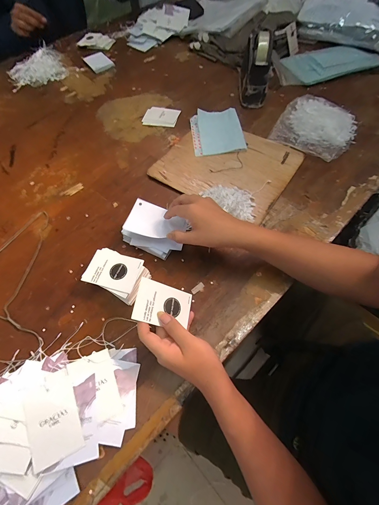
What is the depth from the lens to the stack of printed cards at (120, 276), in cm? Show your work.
Opposite edges: (96, 251), (150, 278)
Actual size across the view ~ 10.6 cm
Size in the image = sqrt((150 - 96)**2 + (278 - 251)**2) = 60 px
Focal length ~ 230 px
Distance = focal length * actual size / size in the image = 230 * 10.6 / 60 = 40.6 cm
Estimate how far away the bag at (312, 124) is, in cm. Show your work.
Opposite edges: (282, 113), (353, 141)
Actual size across the view ~ 18.4 cm
Size in the image = sqrt((353 - 282)**2 + (141 - 113)**2) = 76 px
Distance = focal length * actual size / size in the image = 230 * 18.4 / 76 = 55.7 cm
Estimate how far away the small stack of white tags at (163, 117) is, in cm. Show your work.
Opposite edges: (143, 115), (177, 119)
Actual size across the view ~ 9.2 cm
Size in the image = sqrt((177 - 143)**2 + (119 - 115)**2) = 34 px
Distance = focal length * actual size / size in the image = 230 * 9.2 / 34 = 62.2 cm
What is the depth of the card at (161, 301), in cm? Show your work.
Opposite edges: (135, 298), (189, 312)
Actual size across the view ~ 8.1 cm
Size in the image = sqrt((189 - 135)**2 + (312 - 298)**2) = 56 px
Distance = focal length * actual size / size in the image = 230 * 8.1 / 56 = 33.3 cm
